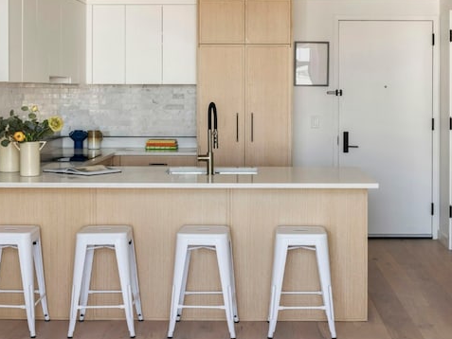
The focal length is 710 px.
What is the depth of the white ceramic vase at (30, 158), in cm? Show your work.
Edge pixels: (30, 141), (30, 177)
True size ≈ 22.7 cm
Size in pixels = 177 − 141 = 36 px
Distance from the camera = focal length × true size ÷ size in pixels = 710 × 22.7 ÷ 36 = 447.7 cm
